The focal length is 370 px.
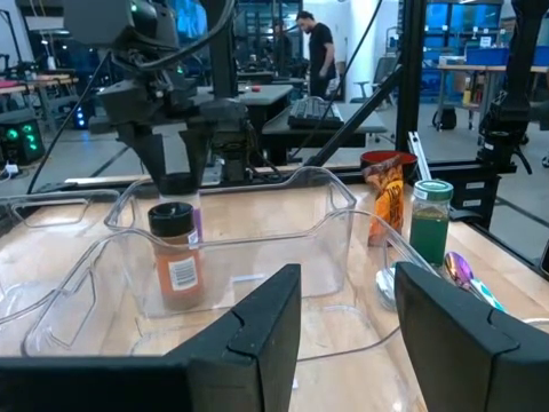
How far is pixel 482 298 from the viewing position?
0.380 m

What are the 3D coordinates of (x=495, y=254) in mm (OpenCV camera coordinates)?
(301, 66, 473)

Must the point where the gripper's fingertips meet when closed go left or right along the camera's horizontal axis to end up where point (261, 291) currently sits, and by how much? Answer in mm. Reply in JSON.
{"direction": "left", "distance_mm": 24}

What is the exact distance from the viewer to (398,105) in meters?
0.748

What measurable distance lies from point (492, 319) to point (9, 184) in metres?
4.265

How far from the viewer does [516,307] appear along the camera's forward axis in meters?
0.370

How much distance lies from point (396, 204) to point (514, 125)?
0.474 m

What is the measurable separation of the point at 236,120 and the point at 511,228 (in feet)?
7.688

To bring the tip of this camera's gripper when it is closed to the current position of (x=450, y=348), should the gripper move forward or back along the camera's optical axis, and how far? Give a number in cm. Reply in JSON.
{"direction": "back", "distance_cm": 3.9}

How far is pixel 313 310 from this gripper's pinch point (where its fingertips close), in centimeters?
30.2

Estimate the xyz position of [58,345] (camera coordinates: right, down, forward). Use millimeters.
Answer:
(-205, 133, 371)

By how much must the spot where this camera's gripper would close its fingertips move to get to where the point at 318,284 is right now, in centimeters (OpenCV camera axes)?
(3.0, 6.9, 31.1)

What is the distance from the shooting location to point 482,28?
14.199ft

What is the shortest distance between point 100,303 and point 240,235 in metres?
0.224

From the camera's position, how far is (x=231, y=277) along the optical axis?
396 mm

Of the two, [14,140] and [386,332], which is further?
[14,140]

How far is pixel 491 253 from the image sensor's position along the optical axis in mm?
477

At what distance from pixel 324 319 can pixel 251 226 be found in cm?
27.3

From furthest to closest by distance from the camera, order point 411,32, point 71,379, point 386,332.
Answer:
point 411,32
point 386,332
point 71,379

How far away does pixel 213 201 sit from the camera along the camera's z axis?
0.743 metres

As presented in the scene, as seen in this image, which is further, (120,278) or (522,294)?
(120,278)

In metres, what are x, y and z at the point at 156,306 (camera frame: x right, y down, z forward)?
(-0.125, 0.107, 0.407)

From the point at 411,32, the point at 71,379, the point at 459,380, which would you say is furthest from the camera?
the point at 411,32

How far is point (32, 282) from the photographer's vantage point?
490 mm

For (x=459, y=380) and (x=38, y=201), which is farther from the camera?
(x=38, y=201)

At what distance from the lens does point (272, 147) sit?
41.82 inches

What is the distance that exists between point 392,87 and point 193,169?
18.84 inches
